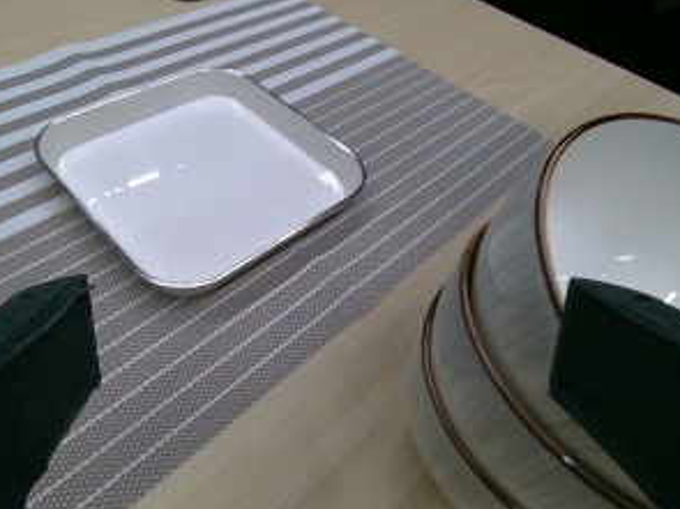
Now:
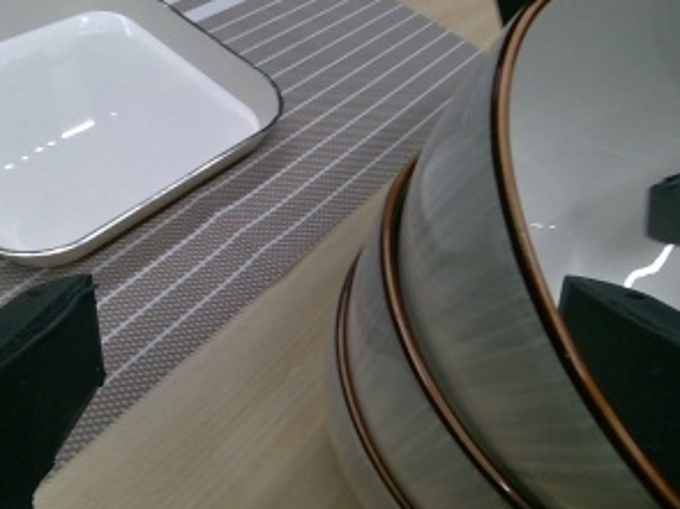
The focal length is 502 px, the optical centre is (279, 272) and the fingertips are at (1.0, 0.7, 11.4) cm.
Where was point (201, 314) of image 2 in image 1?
[302, 339]
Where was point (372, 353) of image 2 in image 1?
[453, 358]
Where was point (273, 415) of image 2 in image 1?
[361, 419]
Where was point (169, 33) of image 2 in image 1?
[270, 113]
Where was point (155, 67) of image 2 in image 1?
[260, 141]
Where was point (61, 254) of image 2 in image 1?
[196, 288]
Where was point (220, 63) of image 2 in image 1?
[311, 138]
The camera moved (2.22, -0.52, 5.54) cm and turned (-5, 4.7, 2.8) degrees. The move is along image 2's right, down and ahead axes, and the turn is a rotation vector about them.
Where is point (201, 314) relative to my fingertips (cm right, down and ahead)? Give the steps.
Same point in image 1: (302, 339)
Lens distortion: small
With the camera's turn undone = (302, 339) rotated by (5, -4.7, -2.8) degrees = (263, 295)
Disparity in x = 263 - 201 = 62 px
Pixels from centre = 263 - 279 = -16 px
Depth = (focal length * move right - pixels from centre * move ahead) / disparity = (502 * 2.22 - (-16) * 5.54) / 62 = (1114.44 - (-88.64)) / 62 = 1203.08 / 62 = 19.4 cm
Right of the camera = (x - centre x) * depth / focal length = (201 - 279) * 19.4 / 502 = -3.0 cm
Down from the camera = (y - centre y) * depth / focal length = (314 - 272) * 19.4 / 502 = 1.6 cm
From the fingertips = (right, down, depth) - fingertips = (-3.0, 1.6, 19.4) - (1.0, 0.7, 11.4) = (-4.0, 0.9, 8.0) cm
Between the fingers? no
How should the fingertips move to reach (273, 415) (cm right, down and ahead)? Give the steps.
Same point in image 1: (361, 419)
Lens distortion: small
With the camera's turn undone = (361, 419) rotated by (5, -4.7, -2.8) degrees = (324, 368)
Disparity in x = 324 - 273 = 51 px
Pixels from centre = 324 - 279 = 45 px
Depth = (focal length * move right - pixels from centre * move ahead) / disparity = (502 * 2.22 - 45 * 5.54) / 51 = (1114.44 - 249.3) / 51 = 865.14 / 51 = 17.0 cm
Right of the camera = (x - centre x) * depth / focal length = (273 - 279) * 17.0 / 502 = -0.2 cm
Down from the camera = (y - centre y) * depth / focal length = (415 - 272) * 17.0 / 502 = 4.8 cm
From the fingertips = (right, down, depth) - fingertips = (-0.2, 4.8, 17.0) - (1.0, 0.7, 11.4) = (-1.2, 4.1, 5.6) cm
Between the fingers? no
